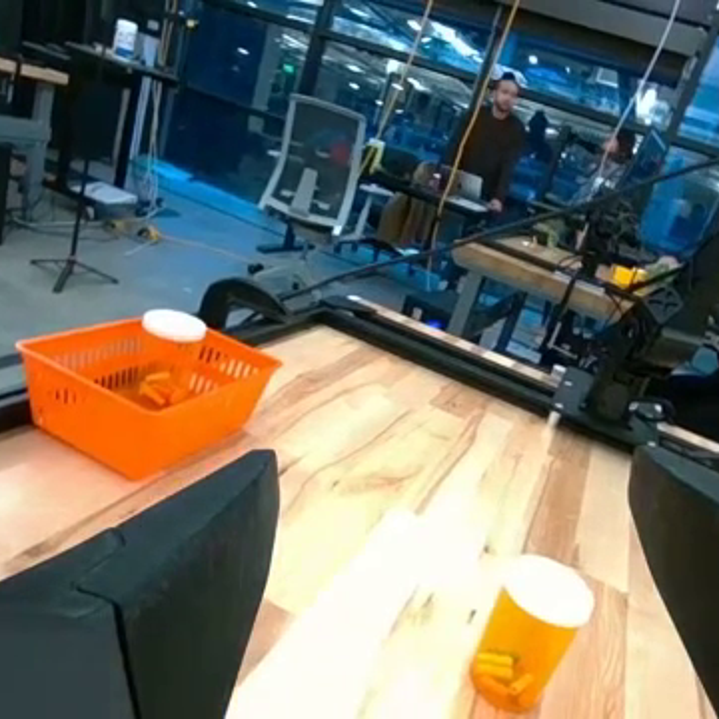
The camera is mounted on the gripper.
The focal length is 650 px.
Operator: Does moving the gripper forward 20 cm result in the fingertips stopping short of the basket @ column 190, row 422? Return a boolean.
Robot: True
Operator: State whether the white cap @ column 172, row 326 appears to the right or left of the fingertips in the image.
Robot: Left
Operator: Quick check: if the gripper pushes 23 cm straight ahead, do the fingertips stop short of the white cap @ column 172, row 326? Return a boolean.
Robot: True
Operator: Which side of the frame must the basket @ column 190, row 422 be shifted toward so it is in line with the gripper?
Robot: Right
